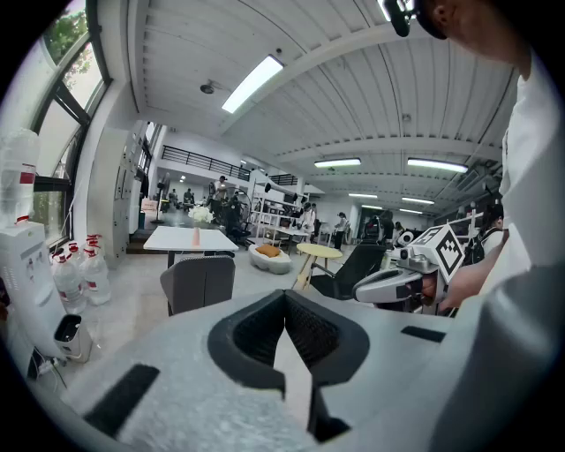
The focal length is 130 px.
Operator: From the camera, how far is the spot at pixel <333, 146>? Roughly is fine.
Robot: 269 cm
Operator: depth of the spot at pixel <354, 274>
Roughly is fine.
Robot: 103 cm
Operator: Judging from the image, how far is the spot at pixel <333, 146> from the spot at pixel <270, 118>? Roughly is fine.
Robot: 151 cm
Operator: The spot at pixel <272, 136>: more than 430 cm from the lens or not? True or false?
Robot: false
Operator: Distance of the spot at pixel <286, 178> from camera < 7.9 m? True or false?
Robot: true
